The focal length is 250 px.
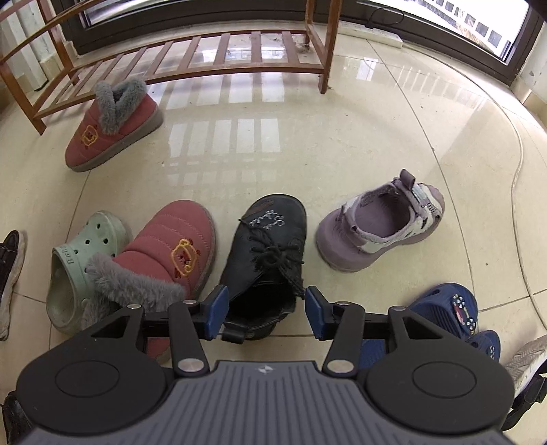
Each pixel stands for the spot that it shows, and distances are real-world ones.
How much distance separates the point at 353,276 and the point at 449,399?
0.835ft

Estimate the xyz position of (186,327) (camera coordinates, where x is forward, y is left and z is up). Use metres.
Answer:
(0.074, 0.026, -0.031)

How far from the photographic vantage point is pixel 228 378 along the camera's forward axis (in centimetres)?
5.1

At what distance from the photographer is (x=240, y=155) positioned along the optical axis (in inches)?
13.98

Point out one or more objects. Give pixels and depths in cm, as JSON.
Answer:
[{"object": "wooden shoe rack", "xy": [205, 51], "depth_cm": 49.7}, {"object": "floor", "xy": [342, 137], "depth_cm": 37.5}]

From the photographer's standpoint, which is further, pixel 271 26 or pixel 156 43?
pixel 271 26

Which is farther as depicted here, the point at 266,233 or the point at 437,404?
the point at 266,233

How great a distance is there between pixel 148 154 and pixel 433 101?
613mm

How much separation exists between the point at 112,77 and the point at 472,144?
0.83 metres

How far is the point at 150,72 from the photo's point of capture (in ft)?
1.30

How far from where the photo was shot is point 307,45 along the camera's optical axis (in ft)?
1.66

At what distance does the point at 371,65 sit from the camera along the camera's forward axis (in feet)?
1.62

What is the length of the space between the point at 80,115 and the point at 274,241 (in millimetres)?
543

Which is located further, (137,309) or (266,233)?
(266,233)

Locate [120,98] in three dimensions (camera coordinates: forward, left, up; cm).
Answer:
(30.3, 22.3, 19.9)

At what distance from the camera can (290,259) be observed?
0.761 feet

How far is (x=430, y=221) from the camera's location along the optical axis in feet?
0.90

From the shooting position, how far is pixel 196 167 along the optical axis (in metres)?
0.35
